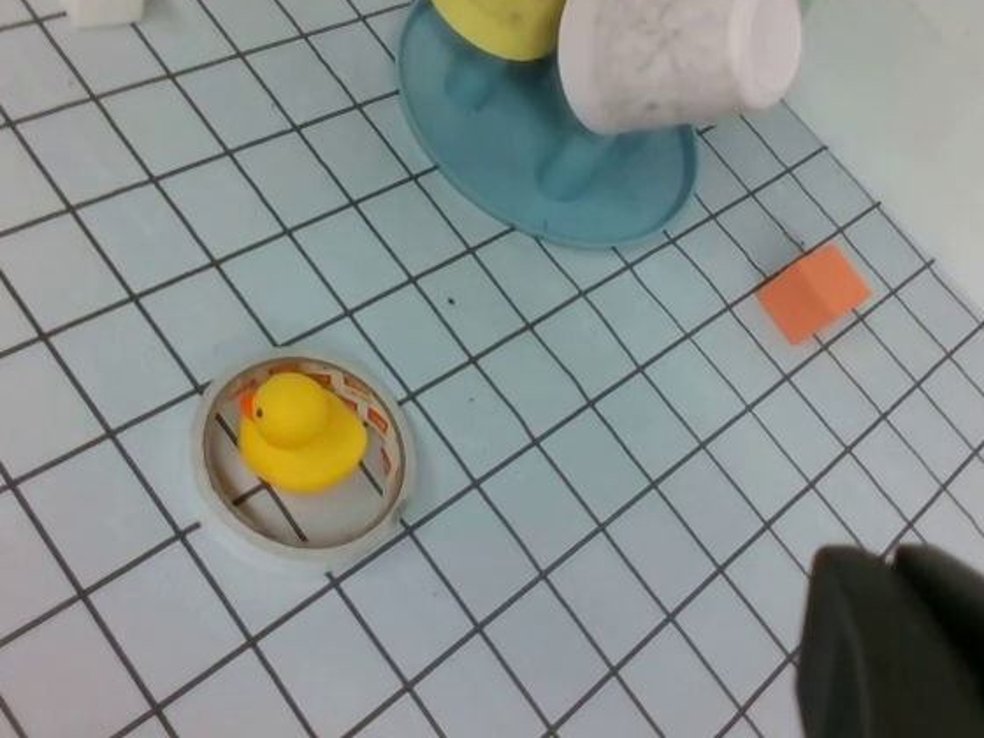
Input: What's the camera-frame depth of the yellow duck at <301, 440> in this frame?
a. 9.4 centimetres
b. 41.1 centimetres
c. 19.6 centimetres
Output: b
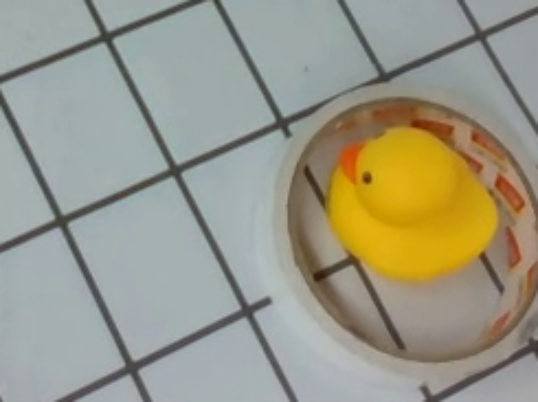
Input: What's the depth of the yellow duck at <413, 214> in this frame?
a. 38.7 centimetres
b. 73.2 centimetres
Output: a
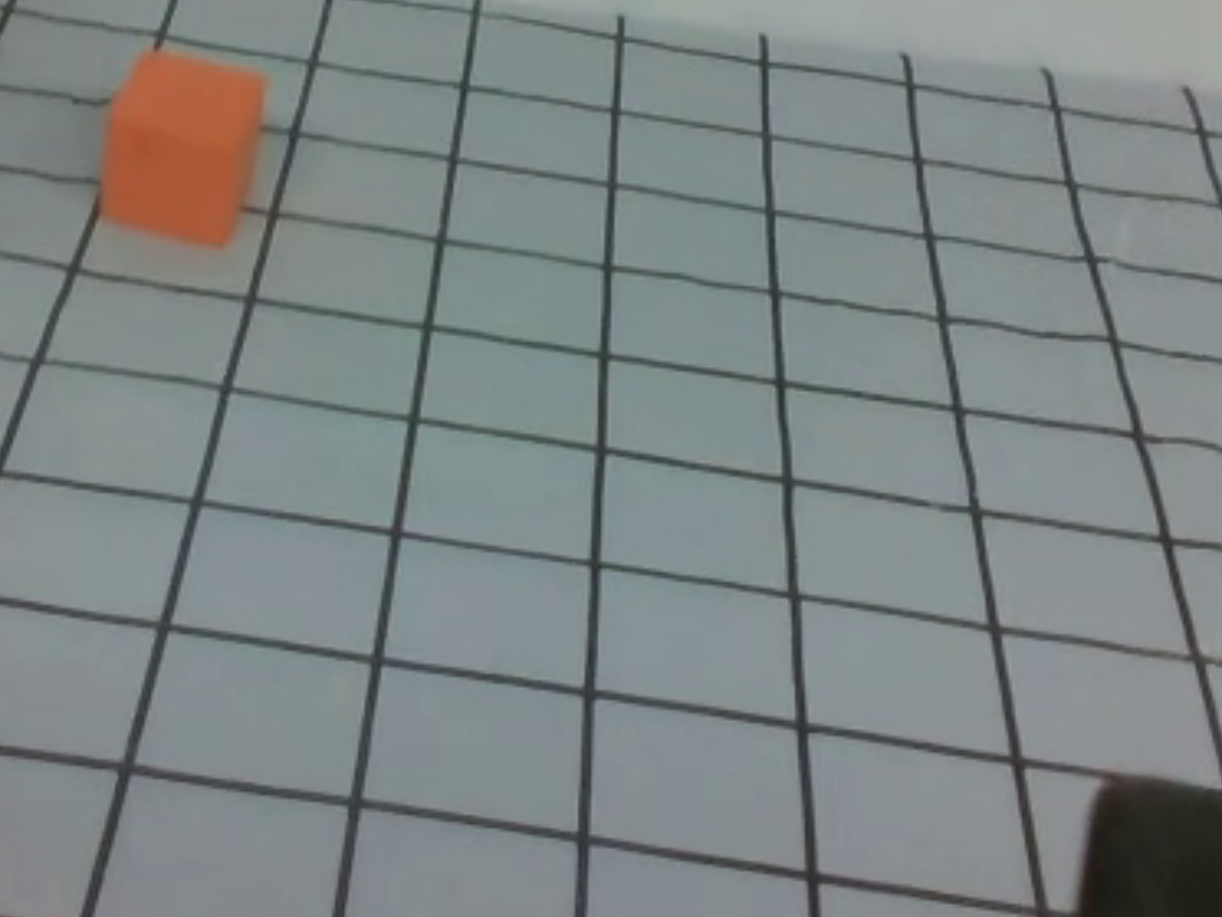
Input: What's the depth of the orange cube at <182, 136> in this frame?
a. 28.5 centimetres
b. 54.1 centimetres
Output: b
